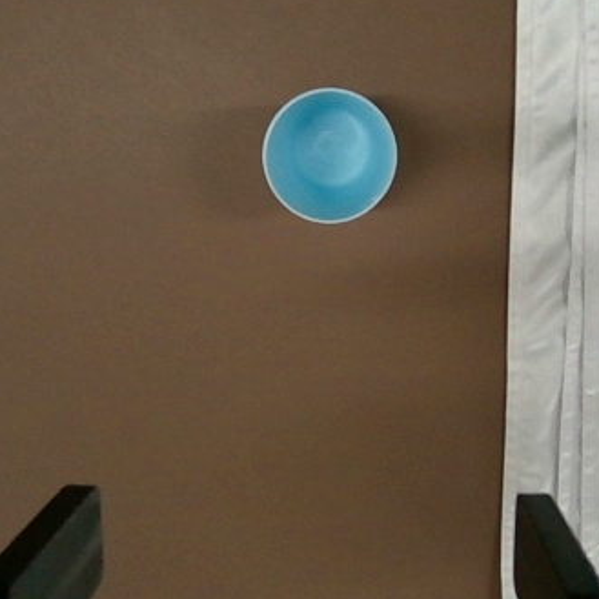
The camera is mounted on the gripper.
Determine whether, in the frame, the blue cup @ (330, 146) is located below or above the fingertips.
above

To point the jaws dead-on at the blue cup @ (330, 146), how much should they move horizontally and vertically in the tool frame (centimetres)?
0.5 left, then 10.9 up

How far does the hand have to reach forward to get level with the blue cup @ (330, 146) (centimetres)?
31.1

